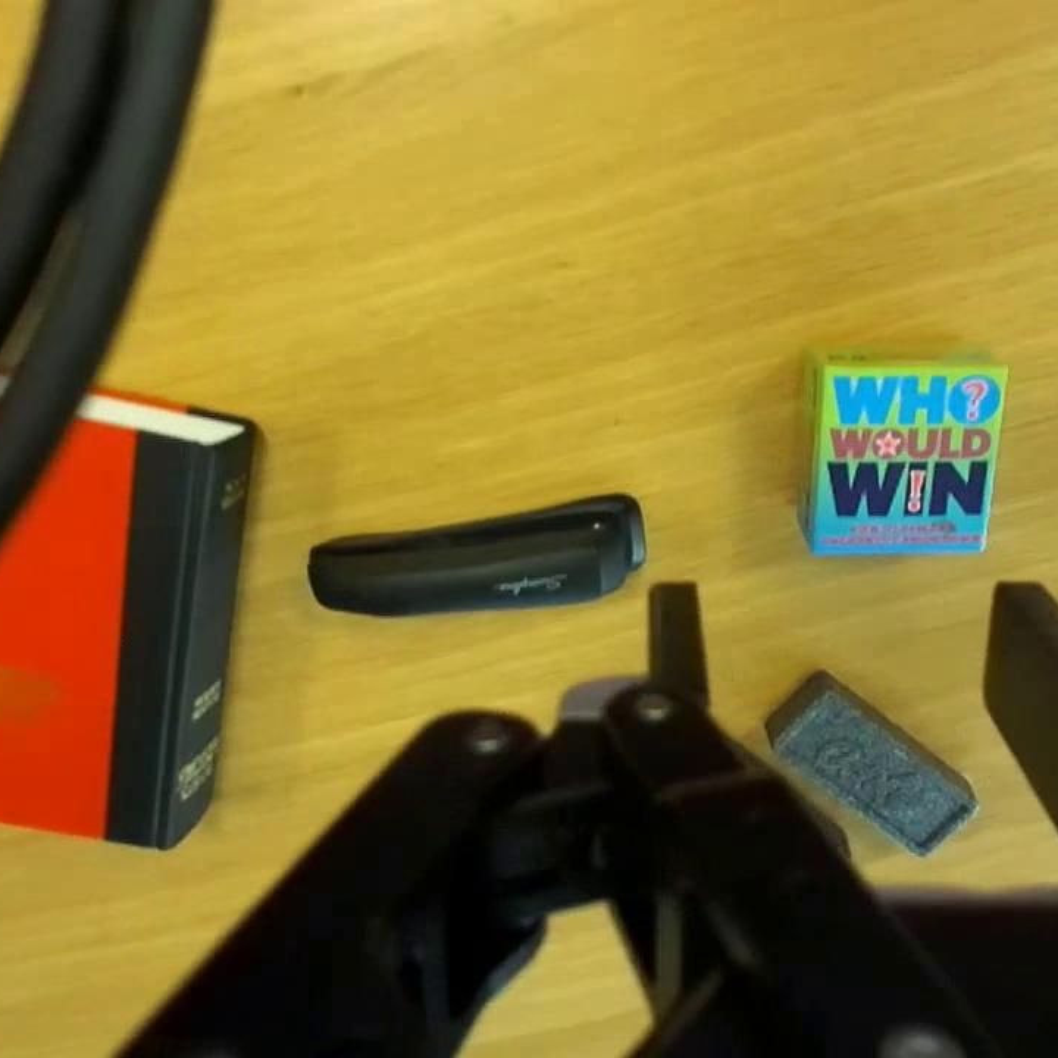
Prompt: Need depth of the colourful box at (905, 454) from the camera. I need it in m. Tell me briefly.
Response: The range from the camera to the colourful box at (905, 454) is 0.514 m.

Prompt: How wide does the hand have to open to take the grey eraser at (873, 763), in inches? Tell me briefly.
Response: The width across the grey eraser at (873, 763) works out to 2.2 in.

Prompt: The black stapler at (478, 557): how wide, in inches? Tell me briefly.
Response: The width across the black stapler at (478, 557) works out to 1.9 in.

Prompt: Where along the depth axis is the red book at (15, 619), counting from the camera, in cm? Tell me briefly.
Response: Seen from the camera, the red book at (15, 619) lies at a depth of 52.9 cm.

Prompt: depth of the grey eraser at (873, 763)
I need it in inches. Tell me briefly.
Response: The camera sees the grey eraser at (873, 763) at a depth of 24.4 in.

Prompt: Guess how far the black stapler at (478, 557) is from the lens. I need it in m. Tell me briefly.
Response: The camera is separated from the black stapler at (478, 557) by 0.536 m.

